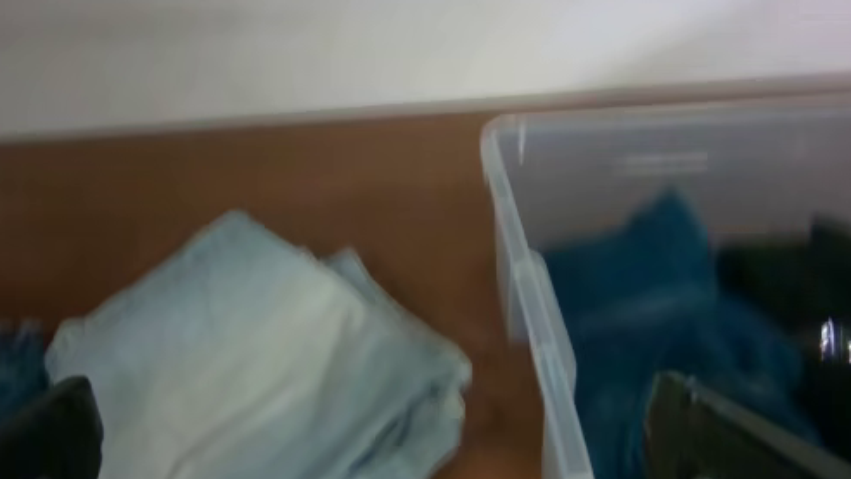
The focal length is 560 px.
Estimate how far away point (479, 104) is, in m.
0.654
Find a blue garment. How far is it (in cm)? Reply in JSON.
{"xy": [654, 322], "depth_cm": 32.3}
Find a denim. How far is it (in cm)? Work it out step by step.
Pixel: (277, 384)
Edge pixels: (47, 364), (467, 364)
Span in the image = 467 - 47 = 420 px
Actual span ~ 28.6 cm
Depth = focal length * actual span / span in the image = 560 * 28.6 / 420 = 38.1 cm
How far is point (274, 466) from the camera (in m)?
0.314
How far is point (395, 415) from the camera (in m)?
0.311
